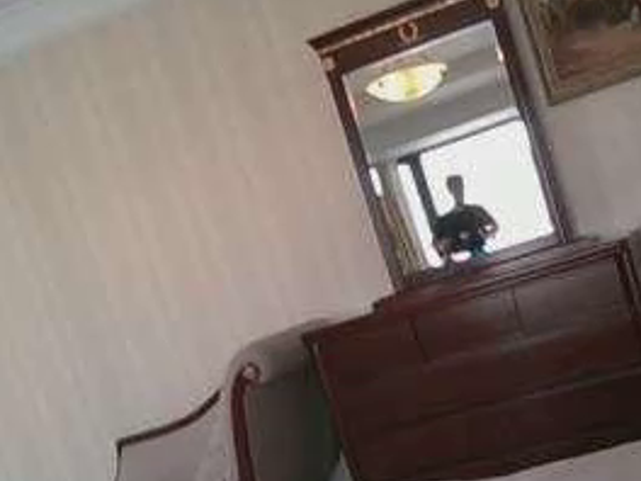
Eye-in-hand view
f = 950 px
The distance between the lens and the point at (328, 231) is 3.73 m.
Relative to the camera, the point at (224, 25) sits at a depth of 3.83 m.
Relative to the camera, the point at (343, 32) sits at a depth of 3.57 m.
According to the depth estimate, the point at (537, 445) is 2.99 m from the camera.
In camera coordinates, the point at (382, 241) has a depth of 3.56 m.
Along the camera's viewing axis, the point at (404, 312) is 3.15 m out.
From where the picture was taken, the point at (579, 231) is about 3.36 m away.
